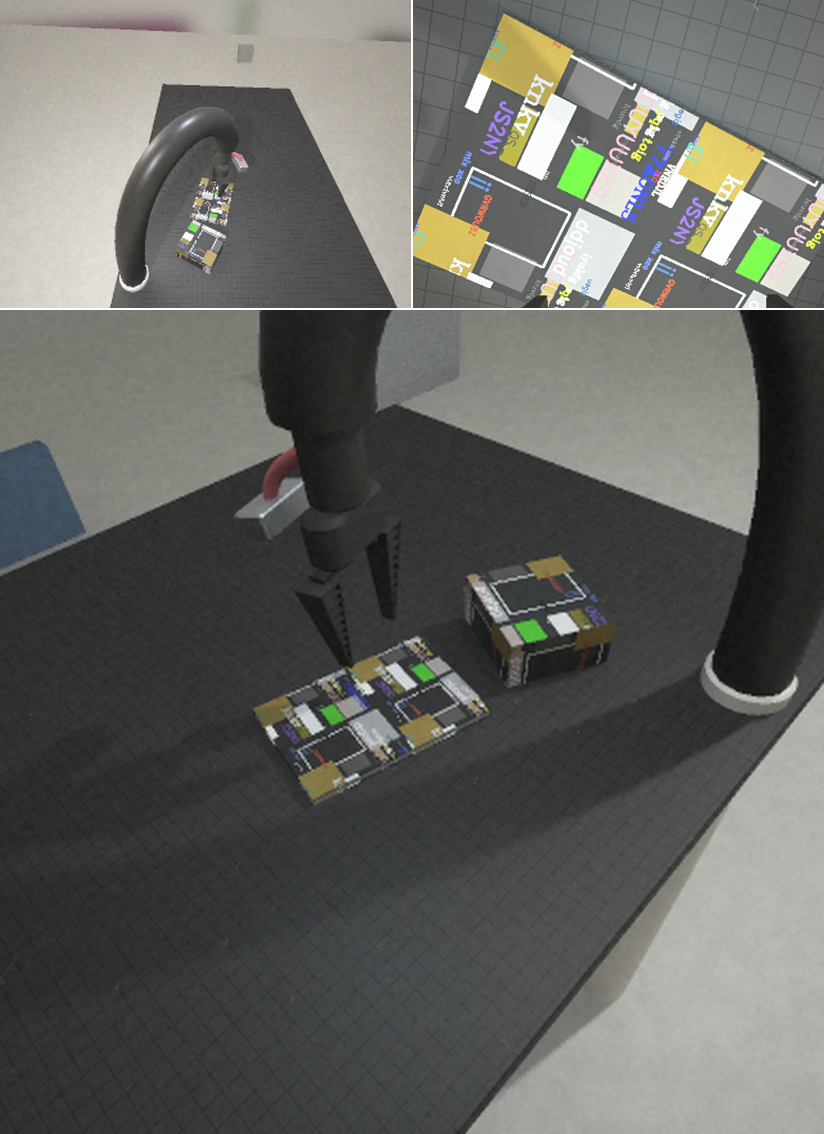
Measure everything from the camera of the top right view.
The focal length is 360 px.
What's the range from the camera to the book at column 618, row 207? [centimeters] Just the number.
19.7

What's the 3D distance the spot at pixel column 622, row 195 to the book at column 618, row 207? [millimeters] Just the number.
7

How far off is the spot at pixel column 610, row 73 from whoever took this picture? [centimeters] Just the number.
18.2

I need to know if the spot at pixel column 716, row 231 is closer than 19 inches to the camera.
Yes.

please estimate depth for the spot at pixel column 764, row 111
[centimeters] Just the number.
18.9

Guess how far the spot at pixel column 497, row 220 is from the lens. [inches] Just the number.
8.0

